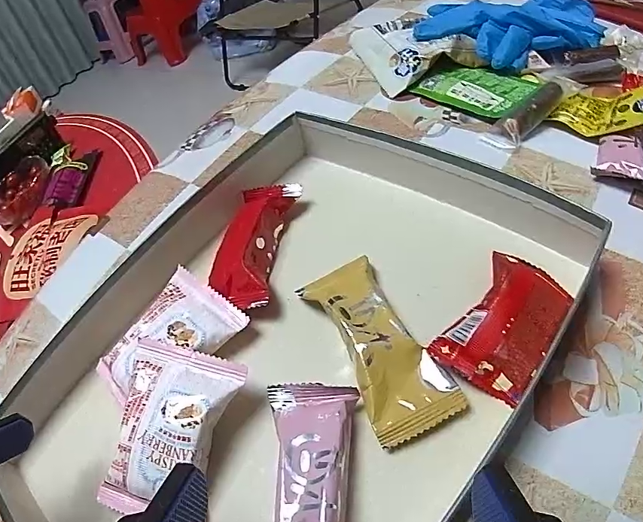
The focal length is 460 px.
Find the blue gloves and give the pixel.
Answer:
(511, 23)

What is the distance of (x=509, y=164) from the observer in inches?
10.80

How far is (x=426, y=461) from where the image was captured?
17.0 centimetres

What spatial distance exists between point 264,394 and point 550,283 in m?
0.14

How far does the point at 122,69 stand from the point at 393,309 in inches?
102.31

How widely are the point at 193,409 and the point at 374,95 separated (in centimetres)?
28.1

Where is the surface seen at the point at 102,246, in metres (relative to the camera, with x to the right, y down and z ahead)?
(-0.152, -0.015, 0.301)

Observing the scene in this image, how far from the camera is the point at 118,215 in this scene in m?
0.32

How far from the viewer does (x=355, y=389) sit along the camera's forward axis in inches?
7.20

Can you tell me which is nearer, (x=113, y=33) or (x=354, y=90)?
(x=354, y=90)

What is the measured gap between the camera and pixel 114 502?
0.559ft

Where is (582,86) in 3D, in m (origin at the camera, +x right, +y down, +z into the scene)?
(0.188, -0.139, 0.291)

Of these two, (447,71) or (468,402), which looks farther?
(447,71)

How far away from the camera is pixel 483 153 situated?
0.29 m

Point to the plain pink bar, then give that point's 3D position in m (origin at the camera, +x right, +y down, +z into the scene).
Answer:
(315, 482), at (-0.003, 0.081, 0.158)

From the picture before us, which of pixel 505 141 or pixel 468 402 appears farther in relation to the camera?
pixel 505 141

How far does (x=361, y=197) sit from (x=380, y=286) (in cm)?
7.0

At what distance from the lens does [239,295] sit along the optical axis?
22.8 cm

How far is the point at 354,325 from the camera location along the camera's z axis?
19.8 cm
